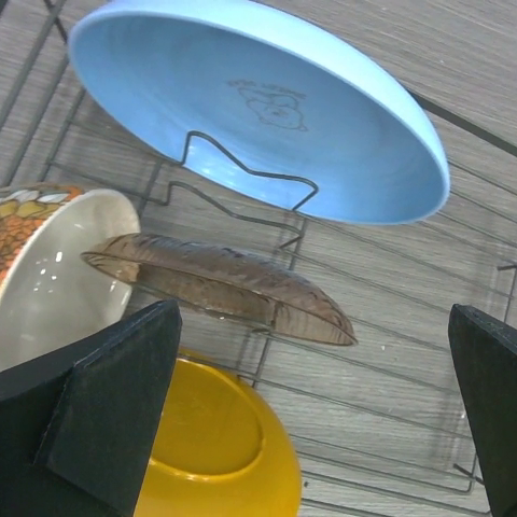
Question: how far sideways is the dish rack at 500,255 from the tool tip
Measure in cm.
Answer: 16.7 cm right, roughly.

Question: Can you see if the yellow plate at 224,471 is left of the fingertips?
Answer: yes

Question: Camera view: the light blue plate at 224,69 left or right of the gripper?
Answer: It's left for the light blue plate at 224,69.

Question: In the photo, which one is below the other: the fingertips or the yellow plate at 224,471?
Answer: The yellow plate at 224,471 appears below the fingertips in the photo.

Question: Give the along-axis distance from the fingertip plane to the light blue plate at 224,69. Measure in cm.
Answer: 13.8 cm more.

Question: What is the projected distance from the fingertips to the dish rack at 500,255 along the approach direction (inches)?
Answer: 7.6 in ahead.

